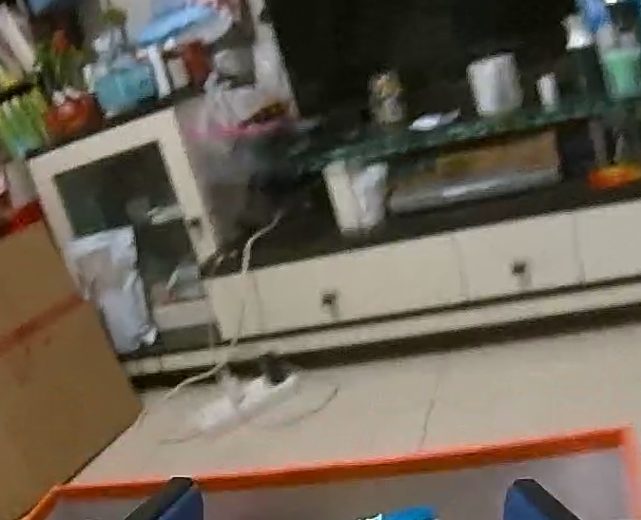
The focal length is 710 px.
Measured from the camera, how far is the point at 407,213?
4.868 ft

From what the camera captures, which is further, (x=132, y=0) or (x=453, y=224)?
(x=132, y=0)

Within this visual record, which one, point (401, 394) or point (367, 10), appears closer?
point (401, 394)

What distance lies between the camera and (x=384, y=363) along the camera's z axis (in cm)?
152.7

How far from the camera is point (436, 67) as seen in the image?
1600mm

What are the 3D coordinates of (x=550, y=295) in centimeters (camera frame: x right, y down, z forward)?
(46.1, 6.6, 137.7)

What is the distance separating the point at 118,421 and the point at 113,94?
784mm

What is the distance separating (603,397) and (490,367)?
27.6 cm

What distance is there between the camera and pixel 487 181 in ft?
4.65

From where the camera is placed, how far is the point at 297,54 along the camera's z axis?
170.5 cm

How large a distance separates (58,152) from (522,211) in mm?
1154

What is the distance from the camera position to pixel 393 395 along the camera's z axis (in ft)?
4.53

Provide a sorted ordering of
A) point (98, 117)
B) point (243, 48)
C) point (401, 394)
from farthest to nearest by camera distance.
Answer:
1. point (243, 48)
2. point (98, 117)
3. point (401, 394)

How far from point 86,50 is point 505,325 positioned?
57.09 inches

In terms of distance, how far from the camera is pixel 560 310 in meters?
1.37

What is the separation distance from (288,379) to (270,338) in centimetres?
11.1

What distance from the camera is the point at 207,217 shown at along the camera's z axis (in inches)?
65.59

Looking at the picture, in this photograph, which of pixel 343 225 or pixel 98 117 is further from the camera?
pixel 98 117

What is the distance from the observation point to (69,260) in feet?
5.61

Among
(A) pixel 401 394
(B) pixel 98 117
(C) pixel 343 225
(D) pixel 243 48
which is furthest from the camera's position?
(D) pixel 243 48

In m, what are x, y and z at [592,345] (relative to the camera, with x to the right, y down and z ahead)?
(0.538, 0.163, 1.325)

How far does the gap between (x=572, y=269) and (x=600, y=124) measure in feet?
1.11

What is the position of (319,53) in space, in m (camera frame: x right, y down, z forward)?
(-0.007, -0.505, 1.685)
